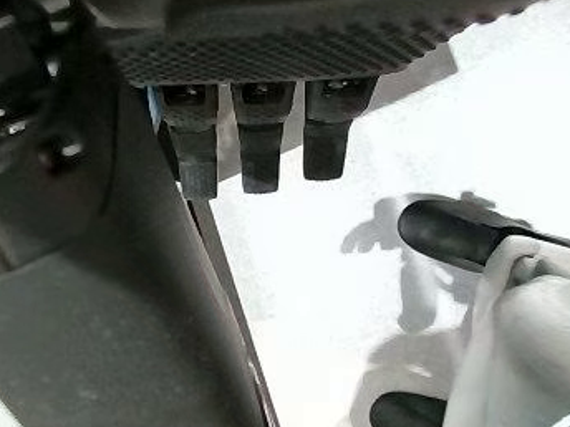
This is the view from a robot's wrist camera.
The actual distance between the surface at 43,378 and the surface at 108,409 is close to 0.4 in.
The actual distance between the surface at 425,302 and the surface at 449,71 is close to 11.2 in.
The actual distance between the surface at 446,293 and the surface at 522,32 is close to 12.5 in.
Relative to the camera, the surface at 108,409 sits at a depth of 2.5 in.
